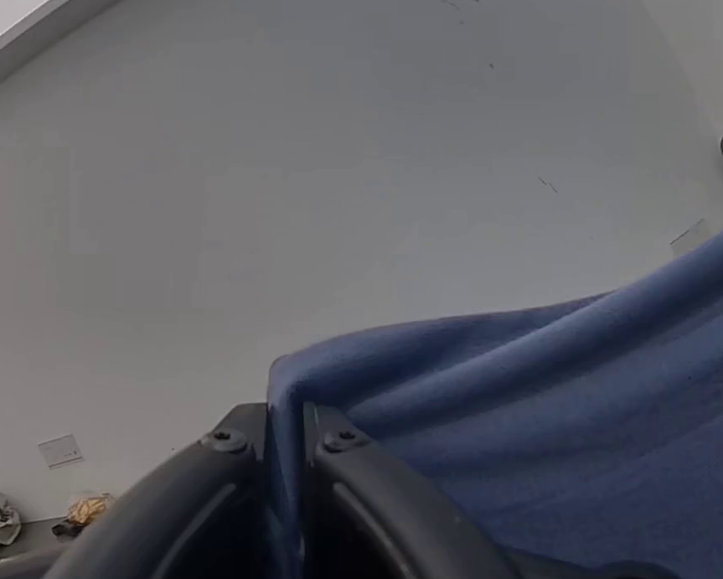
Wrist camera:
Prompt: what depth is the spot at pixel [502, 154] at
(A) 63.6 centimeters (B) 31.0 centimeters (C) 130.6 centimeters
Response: C

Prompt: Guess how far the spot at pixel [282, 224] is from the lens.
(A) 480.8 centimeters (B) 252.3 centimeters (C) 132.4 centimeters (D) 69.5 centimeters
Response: C

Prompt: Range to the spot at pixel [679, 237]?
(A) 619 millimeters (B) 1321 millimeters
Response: B

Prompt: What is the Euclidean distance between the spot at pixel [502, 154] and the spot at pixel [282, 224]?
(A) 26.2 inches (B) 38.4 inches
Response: A

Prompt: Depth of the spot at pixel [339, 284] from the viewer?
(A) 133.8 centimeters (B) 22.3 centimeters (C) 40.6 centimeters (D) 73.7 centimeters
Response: A

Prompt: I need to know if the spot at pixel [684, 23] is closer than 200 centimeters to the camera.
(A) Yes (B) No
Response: A

